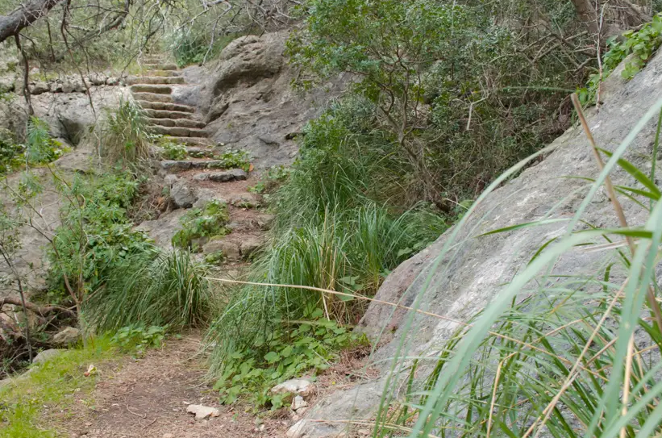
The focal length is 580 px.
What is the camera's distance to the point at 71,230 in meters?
5.30

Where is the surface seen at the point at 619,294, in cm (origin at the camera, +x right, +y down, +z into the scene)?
(41, 11, 85)

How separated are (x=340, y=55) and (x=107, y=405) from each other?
3.20 metres

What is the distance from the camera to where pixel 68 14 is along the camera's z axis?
5.58 meters

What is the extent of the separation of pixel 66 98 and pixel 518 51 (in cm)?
679

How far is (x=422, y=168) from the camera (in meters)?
5.36

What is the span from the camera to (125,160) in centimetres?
790

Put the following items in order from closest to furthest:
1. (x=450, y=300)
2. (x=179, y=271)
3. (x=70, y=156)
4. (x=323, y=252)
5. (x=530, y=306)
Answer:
(x=530, y=306) < (x=450, y=300) < (x=323, y=252) < (x=179, y=271) < (x=70, y=156)

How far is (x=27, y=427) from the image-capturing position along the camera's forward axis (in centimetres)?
286

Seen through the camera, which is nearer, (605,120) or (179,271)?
(605,120)

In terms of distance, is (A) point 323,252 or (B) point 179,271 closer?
(A) point 323,252

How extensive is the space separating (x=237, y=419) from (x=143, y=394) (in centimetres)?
80

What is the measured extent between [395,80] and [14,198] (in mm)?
3588

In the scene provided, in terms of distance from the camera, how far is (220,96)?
9784mm

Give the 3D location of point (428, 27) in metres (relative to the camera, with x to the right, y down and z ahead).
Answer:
(0.81, -1.60, 4.91)

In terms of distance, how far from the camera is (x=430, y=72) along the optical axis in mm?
5490

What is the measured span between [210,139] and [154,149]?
49.0 inches

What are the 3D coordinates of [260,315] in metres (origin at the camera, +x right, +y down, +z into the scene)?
(-0.48, 0.65, 3.90)

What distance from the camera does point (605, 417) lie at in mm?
1073

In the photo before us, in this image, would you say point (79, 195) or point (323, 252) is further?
point (79, 195)

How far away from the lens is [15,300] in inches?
212

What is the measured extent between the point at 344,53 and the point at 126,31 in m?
4.97

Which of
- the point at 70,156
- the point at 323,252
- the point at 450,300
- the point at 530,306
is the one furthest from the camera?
the point at 70,156
